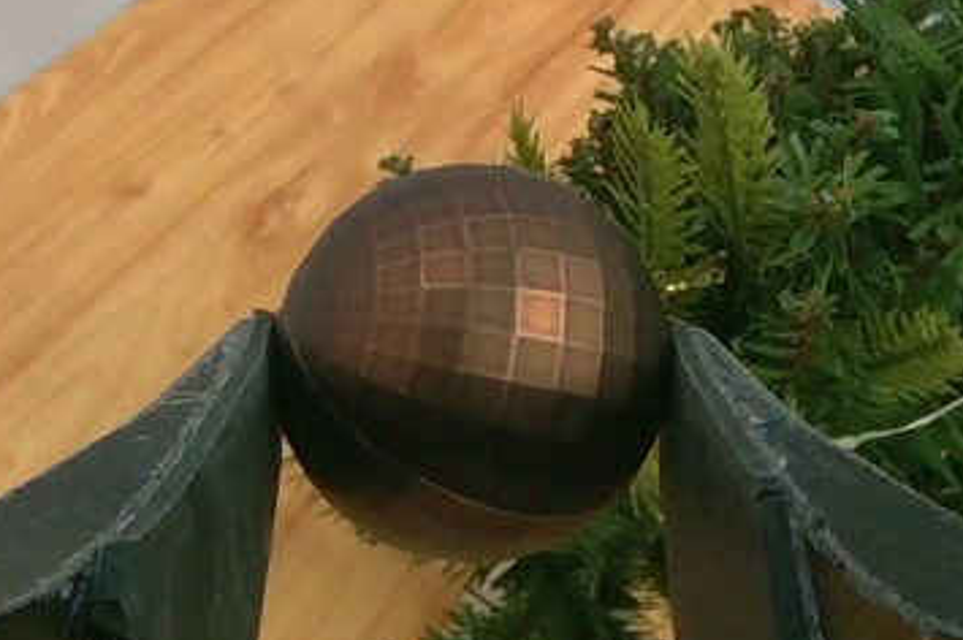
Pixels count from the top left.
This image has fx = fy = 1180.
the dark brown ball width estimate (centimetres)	4
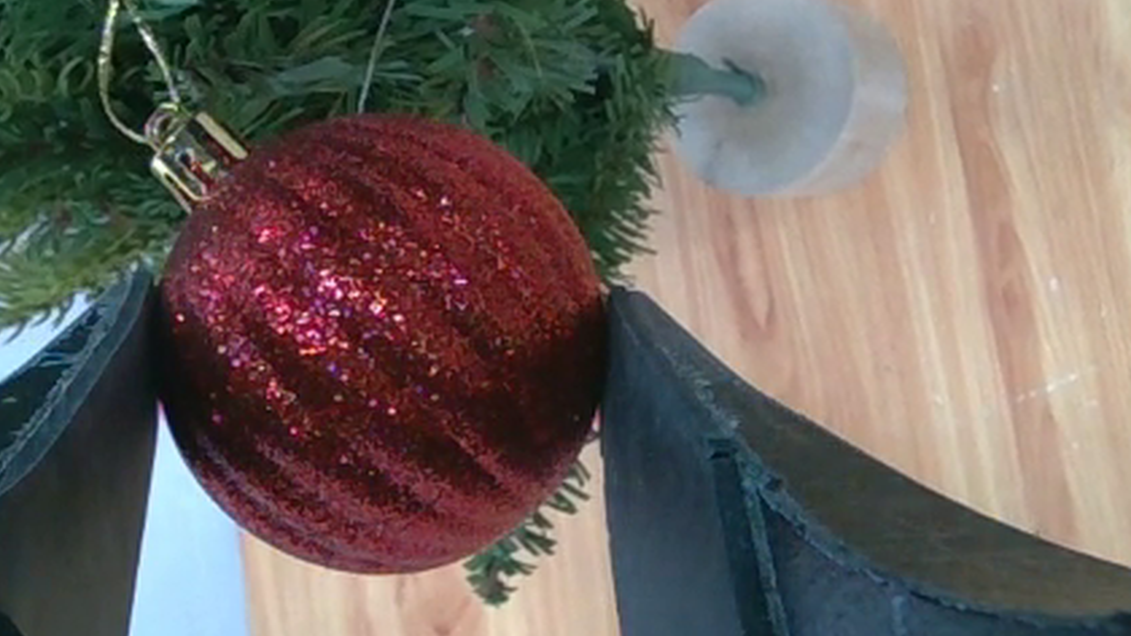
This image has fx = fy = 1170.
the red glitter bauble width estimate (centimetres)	5
